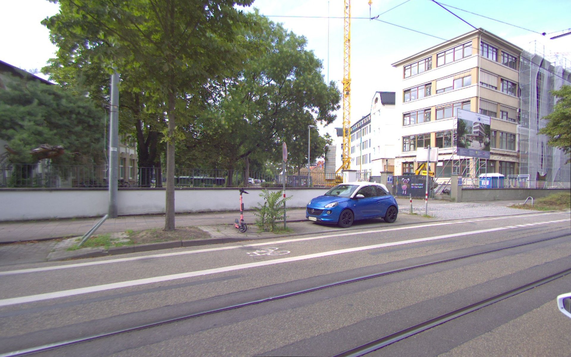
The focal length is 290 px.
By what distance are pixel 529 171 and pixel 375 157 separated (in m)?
27.3

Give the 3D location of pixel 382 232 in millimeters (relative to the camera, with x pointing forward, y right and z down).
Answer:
(8559, 2759, 1443)

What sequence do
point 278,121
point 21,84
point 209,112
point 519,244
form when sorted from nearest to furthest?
point 519,244
point 21,84
point 209,112
point 278,121

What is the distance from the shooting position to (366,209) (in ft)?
34.1

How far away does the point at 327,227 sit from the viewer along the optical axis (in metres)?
9.36

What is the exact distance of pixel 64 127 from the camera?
14.1m

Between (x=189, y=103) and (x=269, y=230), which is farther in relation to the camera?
(x=269, y=230)

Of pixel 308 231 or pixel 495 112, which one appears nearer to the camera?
pixel 308 231

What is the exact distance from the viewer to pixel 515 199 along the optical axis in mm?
23607

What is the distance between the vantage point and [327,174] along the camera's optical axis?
4530 centimetres

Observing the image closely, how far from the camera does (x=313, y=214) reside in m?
9.95

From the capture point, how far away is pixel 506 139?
153ft

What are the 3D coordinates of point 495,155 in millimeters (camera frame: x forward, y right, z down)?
(42971, 30493, -3603)

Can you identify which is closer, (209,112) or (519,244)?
(519,244)

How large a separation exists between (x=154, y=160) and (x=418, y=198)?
70.0ft

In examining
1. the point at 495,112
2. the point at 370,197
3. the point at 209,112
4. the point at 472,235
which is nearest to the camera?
the point at 472,235

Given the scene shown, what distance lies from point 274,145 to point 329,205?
18.0 meters

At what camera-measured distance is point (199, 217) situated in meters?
10.4

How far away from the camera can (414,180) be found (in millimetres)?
24773

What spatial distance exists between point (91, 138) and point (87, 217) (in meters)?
6.99

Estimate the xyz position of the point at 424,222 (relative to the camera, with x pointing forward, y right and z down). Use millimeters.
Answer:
(10735, 5004, 1468)

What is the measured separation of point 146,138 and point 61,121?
7450 mm

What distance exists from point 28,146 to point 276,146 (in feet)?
60.4
